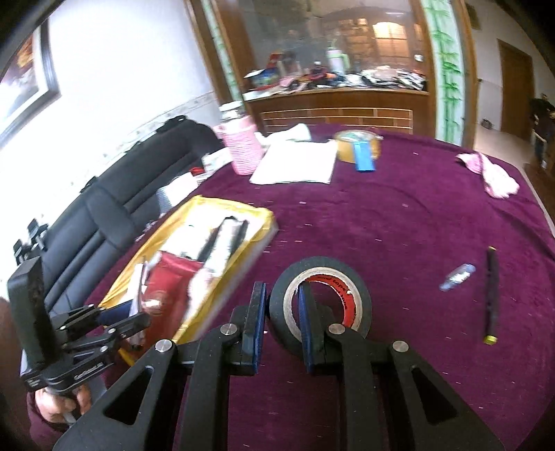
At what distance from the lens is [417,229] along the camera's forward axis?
273 mm

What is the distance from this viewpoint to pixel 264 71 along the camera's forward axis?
102.7 cm

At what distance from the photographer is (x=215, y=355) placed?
2.49 inches

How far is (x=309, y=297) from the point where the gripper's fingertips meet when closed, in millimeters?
30

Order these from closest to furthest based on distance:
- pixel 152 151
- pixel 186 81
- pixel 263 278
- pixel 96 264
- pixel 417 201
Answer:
1. pixel 263 278
2. pixel 417 201
3. pixel 96 264
4. pixel 152 151
5. pixel 186 81

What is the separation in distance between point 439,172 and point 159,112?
1710 millimetres

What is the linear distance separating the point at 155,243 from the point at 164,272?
0.333ft

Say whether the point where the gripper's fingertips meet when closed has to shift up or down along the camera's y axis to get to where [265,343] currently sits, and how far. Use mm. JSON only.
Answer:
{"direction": "down", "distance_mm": 84}

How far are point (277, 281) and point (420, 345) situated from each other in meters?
0.178

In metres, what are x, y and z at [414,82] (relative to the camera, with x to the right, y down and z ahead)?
(0.711, -0.796, 0.723)

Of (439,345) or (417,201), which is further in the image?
(417,201)

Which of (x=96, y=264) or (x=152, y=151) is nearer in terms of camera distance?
(x=96, y=264)

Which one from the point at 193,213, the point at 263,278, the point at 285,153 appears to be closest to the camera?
the point at 263,278

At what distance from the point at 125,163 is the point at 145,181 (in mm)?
183

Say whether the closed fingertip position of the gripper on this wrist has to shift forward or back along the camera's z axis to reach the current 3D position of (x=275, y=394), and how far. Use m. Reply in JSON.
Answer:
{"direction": "forward", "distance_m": 0.041}

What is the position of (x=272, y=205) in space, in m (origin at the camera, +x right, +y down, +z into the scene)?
(-0.011, -0.053, 0.395)

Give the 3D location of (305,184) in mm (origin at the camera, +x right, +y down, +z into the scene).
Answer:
(55, -101, 424)

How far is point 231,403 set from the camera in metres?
0.168

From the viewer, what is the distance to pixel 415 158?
41.6 cm

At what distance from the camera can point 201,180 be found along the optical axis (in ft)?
3.638

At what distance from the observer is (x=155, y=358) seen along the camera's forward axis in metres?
0.057

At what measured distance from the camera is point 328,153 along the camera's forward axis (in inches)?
18.87

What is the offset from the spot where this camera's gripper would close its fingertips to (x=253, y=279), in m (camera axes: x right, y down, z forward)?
(-0.035, 0.024, 0.154)

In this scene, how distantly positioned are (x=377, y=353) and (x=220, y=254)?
0.905 feet

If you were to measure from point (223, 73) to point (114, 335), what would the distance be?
182.5cm

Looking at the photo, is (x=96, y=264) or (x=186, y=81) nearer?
(x=96, y=264)

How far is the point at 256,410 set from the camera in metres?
0.159
